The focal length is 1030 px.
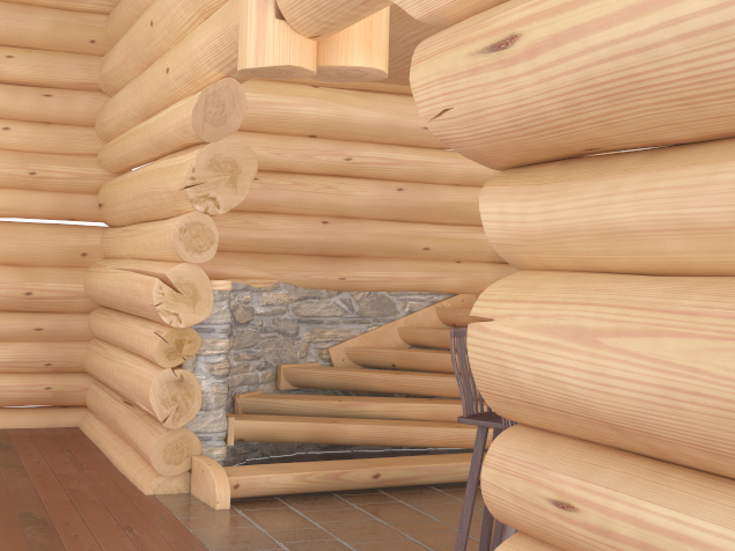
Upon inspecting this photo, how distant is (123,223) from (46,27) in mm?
2044

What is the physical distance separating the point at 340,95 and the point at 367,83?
1.00ft

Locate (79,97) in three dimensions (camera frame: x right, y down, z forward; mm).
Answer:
(-2770, -1708, 9696)

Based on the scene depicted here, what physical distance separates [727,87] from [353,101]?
6847mm

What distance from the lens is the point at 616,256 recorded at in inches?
106

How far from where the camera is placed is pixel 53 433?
942cm

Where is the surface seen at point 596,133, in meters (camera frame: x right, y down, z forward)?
(0.59, -0.37, 2.70)

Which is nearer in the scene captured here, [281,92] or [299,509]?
[299,509]

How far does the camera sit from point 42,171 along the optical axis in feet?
31.5

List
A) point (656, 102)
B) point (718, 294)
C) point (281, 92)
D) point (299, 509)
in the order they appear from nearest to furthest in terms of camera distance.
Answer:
point (718, 294) < point (656, 102) < point (299, 509) < point (281, 92)

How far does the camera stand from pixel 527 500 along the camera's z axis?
9.24 feet

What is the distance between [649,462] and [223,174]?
15.6 ft

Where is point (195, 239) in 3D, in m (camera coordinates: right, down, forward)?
(-1.19, -0.25, 7.03)

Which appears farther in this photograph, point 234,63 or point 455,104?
point 234,63

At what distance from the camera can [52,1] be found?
9.63 meters

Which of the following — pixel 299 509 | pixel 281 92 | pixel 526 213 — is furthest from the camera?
pixel 281 92

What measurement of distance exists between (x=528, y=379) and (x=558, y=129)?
67 cm

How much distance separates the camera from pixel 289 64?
499 cm

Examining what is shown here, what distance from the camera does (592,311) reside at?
2.57 metres

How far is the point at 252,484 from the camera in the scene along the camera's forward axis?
694 cm

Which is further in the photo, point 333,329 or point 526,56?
point 333,329

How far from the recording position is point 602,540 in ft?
8.27

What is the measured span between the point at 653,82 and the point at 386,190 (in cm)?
675
